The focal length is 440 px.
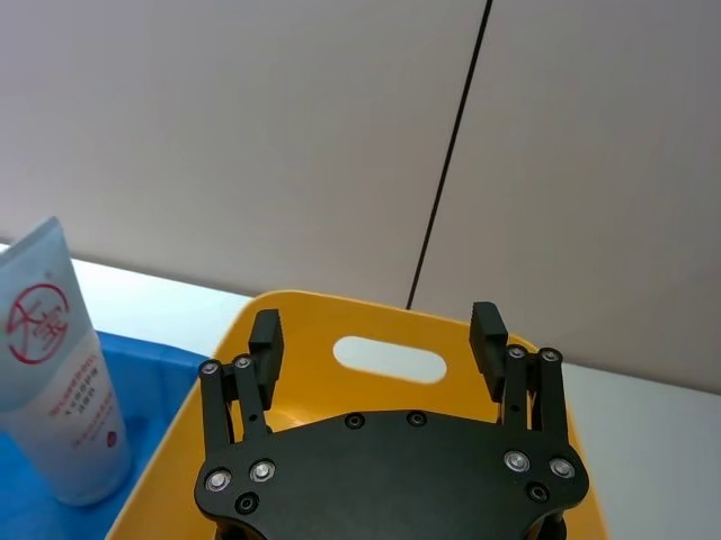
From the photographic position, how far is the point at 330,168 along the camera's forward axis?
368 millimetres

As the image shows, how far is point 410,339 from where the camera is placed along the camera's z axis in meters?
0.269

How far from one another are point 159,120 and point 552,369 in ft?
1.155

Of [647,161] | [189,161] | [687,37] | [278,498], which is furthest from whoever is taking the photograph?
[189,161]

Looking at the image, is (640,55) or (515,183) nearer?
(640,55)

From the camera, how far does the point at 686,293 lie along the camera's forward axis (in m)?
0.381

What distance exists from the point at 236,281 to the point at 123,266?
12.5cm

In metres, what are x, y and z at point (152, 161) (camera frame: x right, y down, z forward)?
(-0.184, -0.094, 0.386)

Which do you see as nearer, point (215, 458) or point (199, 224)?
point (215, 458)

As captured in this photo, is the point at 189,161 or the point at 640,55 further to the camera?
the point at 189,161

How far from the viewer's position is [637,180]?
0.334m

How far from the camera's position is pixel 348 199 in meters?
0.383

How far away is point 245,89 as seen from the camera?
0.338m

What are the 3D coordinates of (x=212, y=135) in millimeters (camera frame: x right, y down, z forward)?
(-124, -110, 364)

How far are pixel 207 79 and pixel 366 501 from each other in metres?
0.333

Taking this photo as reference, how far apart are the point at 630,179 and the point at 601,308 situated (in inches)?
5.11

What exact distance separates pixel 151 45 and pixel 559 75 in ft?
0.969

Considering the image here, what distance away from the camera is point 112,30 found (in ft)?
1.066

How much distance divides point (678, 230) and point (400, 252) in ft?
0.742

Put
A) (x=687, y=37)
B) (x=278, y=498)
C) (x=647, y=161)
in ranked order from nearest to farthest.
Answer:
(x=278, y=498)
(x=687, y=37)
(x=647, y=161)

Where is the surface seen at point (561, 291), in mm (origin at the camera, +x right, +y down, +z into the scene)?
(182, 22, 404)

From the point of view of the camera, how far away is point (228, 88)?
33.9 centimetres

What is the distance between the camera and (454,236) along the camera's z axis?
388 millimetres
